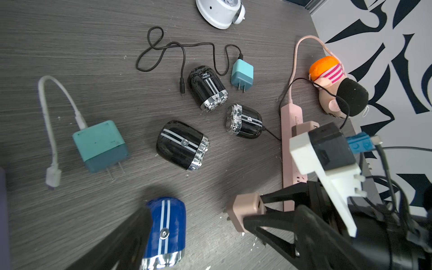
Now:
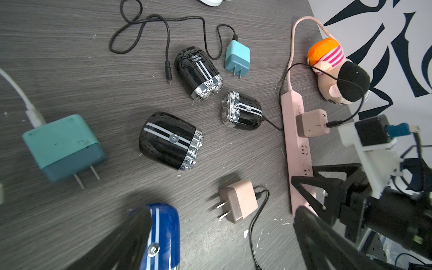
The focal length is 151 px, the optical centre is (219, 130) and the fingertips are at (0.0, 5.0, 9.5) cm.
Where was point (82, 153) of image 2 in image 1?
[113, 151]
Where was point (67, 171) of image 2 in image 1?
[102, 165]
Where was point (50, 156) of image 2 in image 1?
[91, 151]
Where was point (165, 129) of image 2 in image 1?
[178, 135]
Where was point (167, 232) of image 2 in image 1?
[176, 221]
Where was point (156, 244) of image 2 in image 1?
[166, 229]
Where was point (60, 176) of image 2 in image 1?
[97, 168]
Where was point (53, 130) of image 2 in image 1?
[94, 132]
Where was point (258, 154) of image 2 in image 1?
[258, 160]
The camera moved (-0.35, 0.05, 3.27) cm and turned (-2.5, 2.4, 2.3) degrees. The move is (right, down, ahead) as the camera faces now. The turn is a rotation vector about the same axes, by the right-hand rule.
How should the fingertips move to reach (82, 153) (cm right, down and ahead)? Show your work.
Match in image 1: (113, 151)
Lens distortion: small
Corrected for the turn = (113, 151) rotated by (2.5, -2.4, -2.3) degrees = (105, 149)
Parallax in x = 105 - 82 = 23 px
Pixels from centre = 105 - 219 = -114 px
Depth = (focal length * move right - pixels from centre * move ahead) / parallax = (151 * (-0.35) - (-114) * 3.27) / 23 = (-52.85 - (-372.78)) / 23 = 319.93 / 23 = 13.9 cm
Right of the camera = (x - centre x) * depth / focal length = (82 - 219) * 13.9 / 151 = -12.6 cm
Down from the camera = (y - centre y) * depth / focal length = (153 - 130) * 13.9 / 151 = 2.1 cm
From the fingertips = (right, down, depth) - fingertips = (-12.6, 2.1, 13.9) - (0.0, 5.0, 9.5) = (-12.6, -2.9, 4.4) cm
Would closing now pinch that exact spot? no
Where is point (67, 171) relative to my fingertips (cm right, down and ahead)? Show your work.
Match in image 1: (102, 165)
Lens distortion: small
Corrected for the turn = (102, 165) rotated by (2.5, -2.4, -2.3) degrees = (94, 164)
Parallax in x = 94 - 67 = 27 px
Pixels from centre = 94 - 219 = -125 px
Depth = (focal length * move right - pixels from centre * move ahead) / parallax = (151 * (-0.35) - (-125) * 3.27) / 27 = (-52.85 - (-408.75)) / 27 = 355.9 / 27 = 13.2 cm
Right of the camera ≈ -13.4 cm
Down from the camera ≈ 3.4 cm
From the fingertips = (right, down, depth) - fingertips = (-13.4, 3.4, 13.2) - (0.0, 5.0, 9.5) = (-13.4, -1.6, 3.7) cm
Would closing now pinch that exact spot? no
